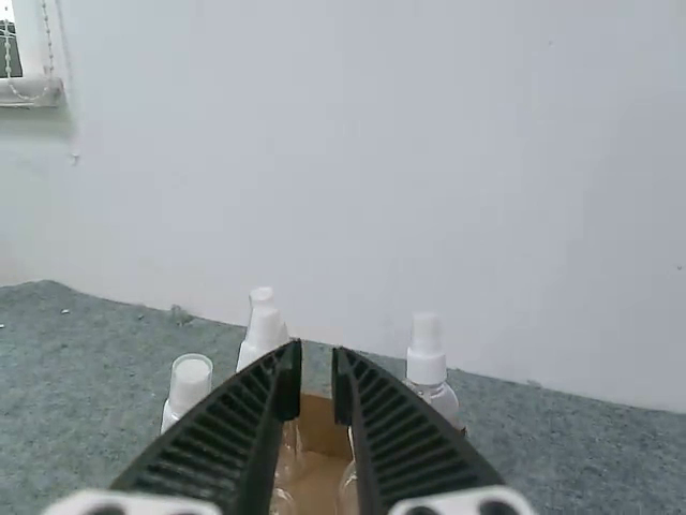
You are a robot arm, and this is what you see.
Operator: The round cap located at (427, 369) less wide than 30 millimeters? True or false?
Robot: True.
Operator: Distance of the round cap located at (427, 369) from the lens?
Robot: ~287 millimeters.
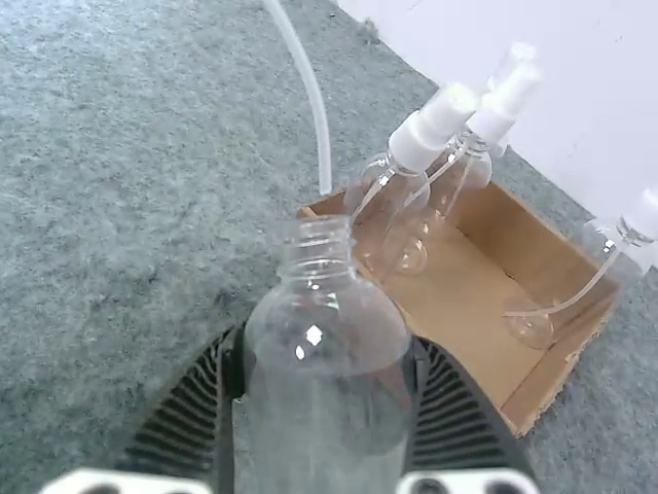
Operator: Distance of the round cap located at (424, 134) from the lens?
Robot: ~206 millimeters.
